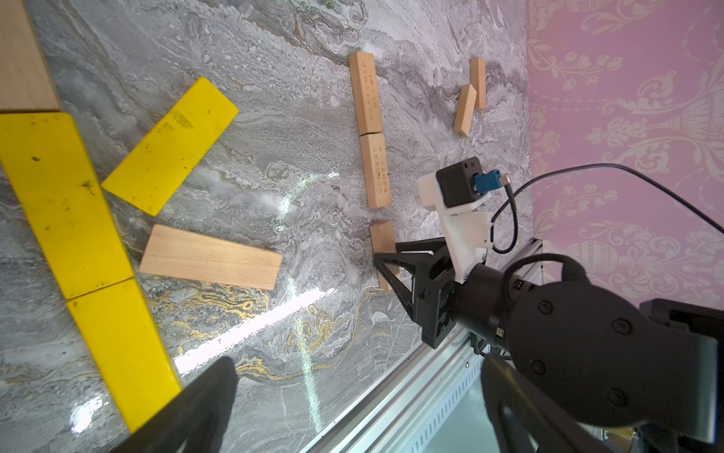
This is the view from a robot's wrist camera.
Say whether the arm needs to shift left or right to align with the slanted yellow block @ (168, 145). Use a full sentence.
To line up with the slanted yellow block @ (168, 145), the gripper must shift left.

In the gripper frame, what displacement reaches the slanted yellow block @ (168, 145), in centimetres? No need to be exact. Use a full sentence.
In the gripper's frame, the offset from the fingertips to the slanted yellow block @ (168, 145) is 12cm to the left, 6cm up and 10cm forward.

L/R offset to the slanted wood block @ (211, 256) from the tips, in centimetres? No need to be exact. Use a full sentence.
I need to move sideways to line up with the slanted wood block @ (211, 256), and the move is 10cm to the left.

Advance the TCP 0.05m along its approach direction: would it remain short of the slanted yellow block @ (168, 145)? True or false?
True

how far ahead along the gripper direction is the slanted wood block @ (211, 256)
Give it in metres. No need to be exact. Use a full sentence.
Measured along the approach axis, the fingertips are short of the slanted wood block @ (211, 256) by 0.09m.

